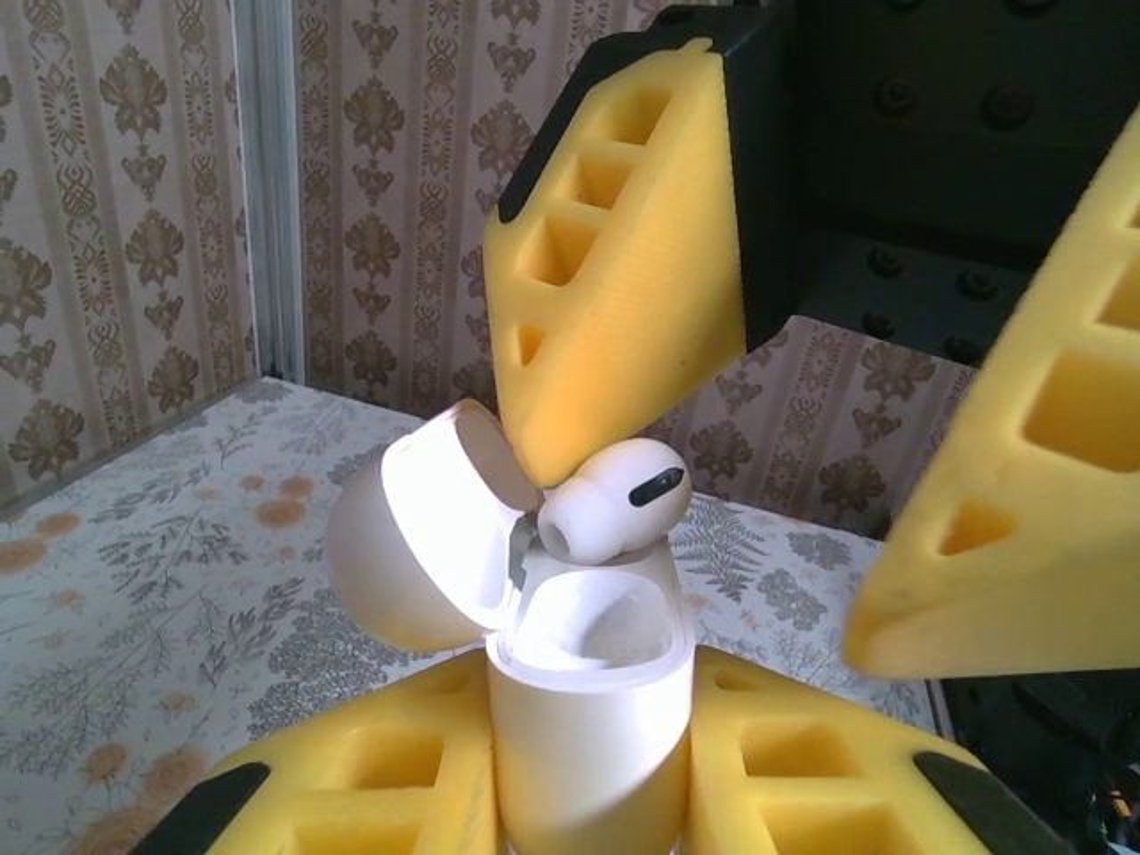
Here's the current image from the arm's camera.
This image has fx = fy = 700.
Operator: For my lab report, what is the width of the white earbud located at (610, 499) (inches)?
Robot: That'd be about 0.5 in.
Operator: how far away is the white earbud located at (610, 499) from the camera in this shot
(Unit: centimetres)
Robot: 9.2 cm from the camera.
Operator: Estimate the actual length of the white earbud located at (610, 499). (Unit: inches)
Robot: Best guess, 0.9 in.
